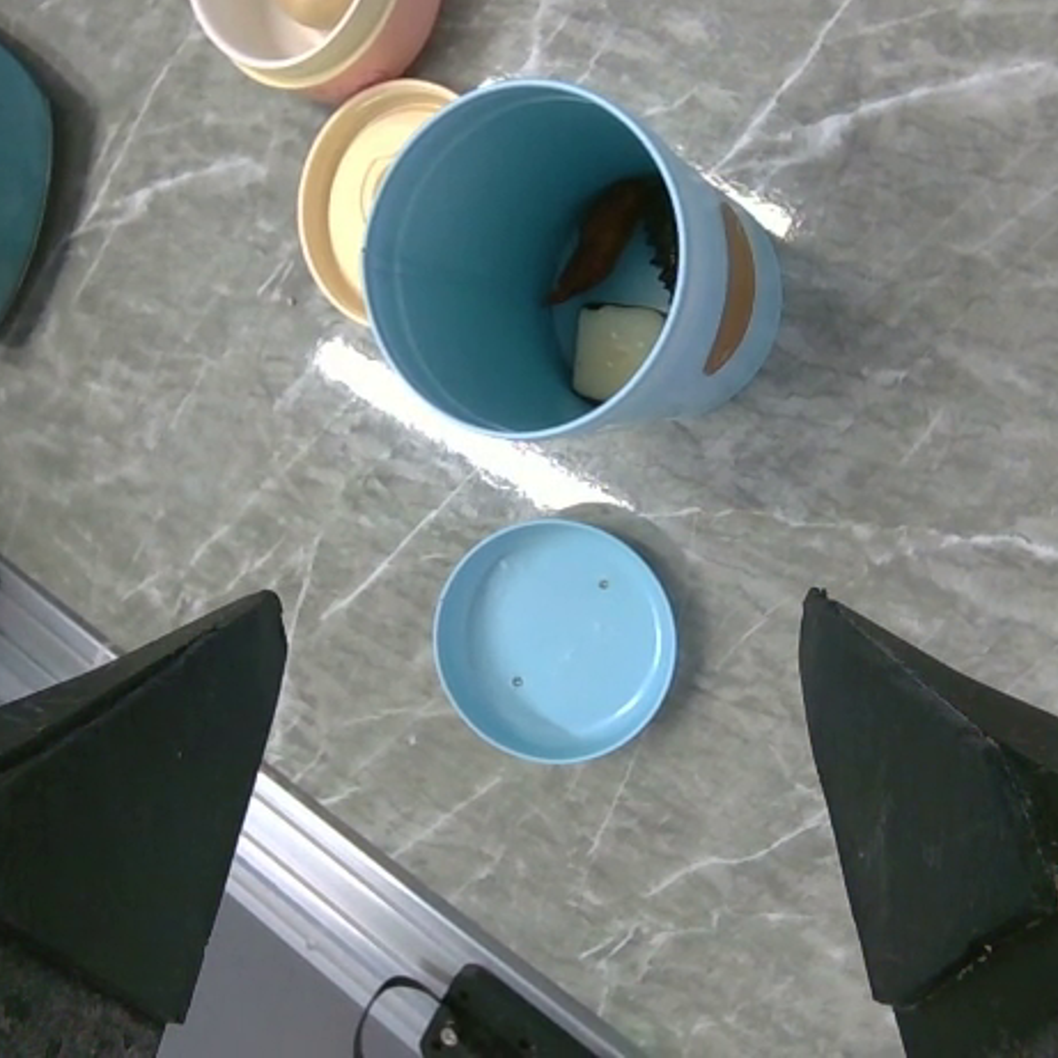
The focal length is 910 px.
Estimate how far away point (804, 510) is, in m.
0.395
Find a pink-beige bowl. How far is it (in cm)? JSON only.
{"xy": [384, 26], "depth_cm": 39.7}
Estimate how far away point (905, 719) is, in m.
0.101
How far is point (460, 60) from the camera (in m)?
0.429
